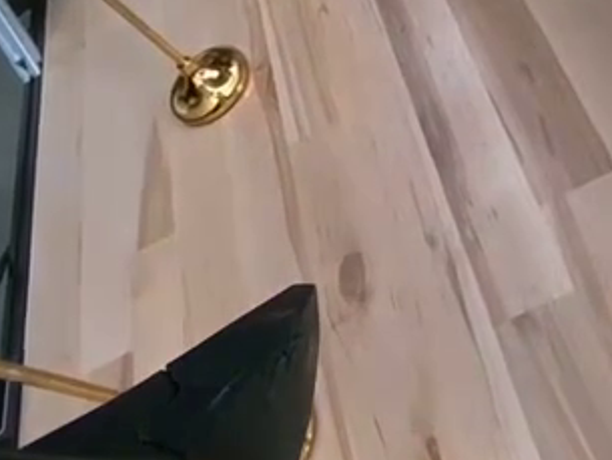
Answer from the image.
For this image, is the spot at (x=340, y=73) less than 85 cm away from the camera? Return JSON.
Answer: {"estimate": true}
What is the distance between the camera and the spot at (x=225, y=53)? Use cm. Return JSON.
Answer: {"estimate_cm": 49.2}
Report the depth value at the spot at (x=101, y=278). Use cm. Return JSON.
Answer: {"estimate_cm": 47.7}
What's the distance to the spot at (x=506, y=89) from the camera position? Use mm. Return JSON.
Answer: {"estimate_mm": 356}
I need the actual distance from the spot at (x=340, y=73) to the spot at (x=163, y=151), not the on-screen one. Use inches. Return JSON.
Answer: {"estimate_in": 5.8}
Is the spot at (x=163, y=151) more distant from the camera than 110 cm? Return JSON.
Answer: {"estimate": false}
